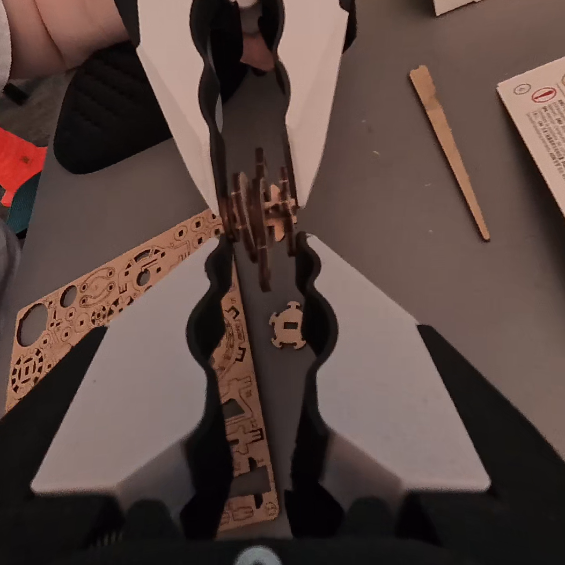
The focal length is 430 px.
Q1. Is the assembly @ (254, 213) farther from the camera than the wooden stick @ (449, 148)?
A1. no

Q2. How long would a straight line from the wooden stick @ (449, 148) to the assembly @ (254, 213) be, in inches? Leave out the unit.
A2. 4

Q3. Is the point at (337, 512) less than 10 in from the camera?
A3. yes

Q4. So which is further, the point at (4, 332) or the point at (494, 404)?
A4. point at (4, 332)

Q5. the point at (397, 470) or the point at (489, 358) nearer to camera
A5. point at (397, 470)

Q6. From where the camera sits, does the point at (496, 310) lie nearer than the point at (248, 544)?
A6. no

